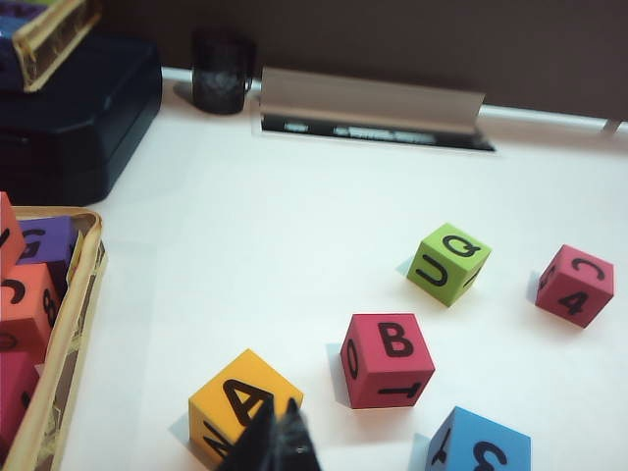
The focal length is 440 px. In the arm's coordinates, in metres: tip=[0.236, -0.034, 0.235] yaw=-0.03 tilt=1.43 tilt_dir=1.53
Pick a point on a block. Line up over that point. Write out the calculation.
Block: pixel (239, 402)
Where the gripper would land: below the image
Gap right in the image ≈ -0.021 m
Gap up in the image ≈ 0.099 m
Image right, in the arm's axes = (cos(yaw), sin(yaw)) = (cos(-0.03), sin(-0.03)) = (1.000, -0.030)
Image up, in the arm's axes = (-sin(yaw), cos(yaw)) = (0.030, 1.000)
Move = gap right · image right + gap up · image up = -0.021 · (1.000, -0.030) + 0.099 · (0.030, 1.000) = (-0.018, 0.100) m
Goal = tip + move = (0.236, -0.034) + (-0.018, 0.100) = (0.218, 0.066) m
Distance to move = √((-0.018)² + 0.100²) = 0.102 m
Lined up to begin with (within 0.02 m)? 0.102 ≥ 0.02, so no
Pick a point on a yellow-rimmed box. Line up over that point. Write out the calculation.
Yellow-rimmed box: pixel (70, 324)
Where the gripper would land: below the image
Gap right in the image ≈ -0.138 m
Gap up in the image ≈ 0.143 m
Image right, in the arm's axes = (cos(yaw), sin(yaw)) = (cos(-0.03), sin(-0.03)) = (1.000, -0.030)
Image up, in the arm's axes = (-sin(yaw), cos(yaw)) = (0.030, 1.000)
Move = gap right · image right + gap up · image up = -0.138 · (1.000, -0.030) + 0.143 · (0.030, 1.000) = (-0.134, 0.147) m
Goal = tip + move = (0.236, -0.034) + (-0.134, 0.147) = (0.102, 0.113) m
Distance to move = √((-0.134)² + 0.147²) = 0.199 m
Lined up to begin with (within 0.02 m)? 0.199 ≥ 0.02, so no
